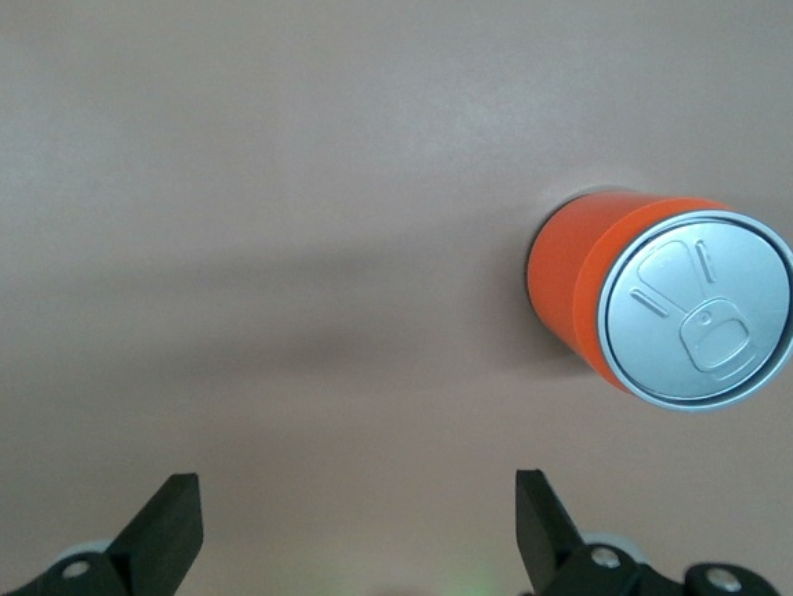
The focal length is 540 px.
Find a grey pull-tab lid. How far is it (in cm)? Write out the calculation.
Pixel: (702, 302)
Endpoints: (701, 212), (701, 408)
Apparent span = 408 - 212 = 196 px
True span ≈ 16.3 cm
Depth = focal length × true span / apparent span = 540 × 16.3 / 196 = 44.9 cm
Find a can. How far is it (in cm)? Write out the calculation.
Pixel: (674, 292)
Endpoints: (619, 386), (711, 200)
Apparent span = √((711 - 619)² + (386 - 200)²) = 208 px
True span ≈ 16.5 cm
Depth = focal length × true span / apparent span = 540 × 16.5 / 208 = 42.8 cm
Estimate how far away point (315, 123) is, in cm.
58.5
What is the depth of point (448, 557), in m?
0.69
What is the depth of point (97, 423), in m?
0.66
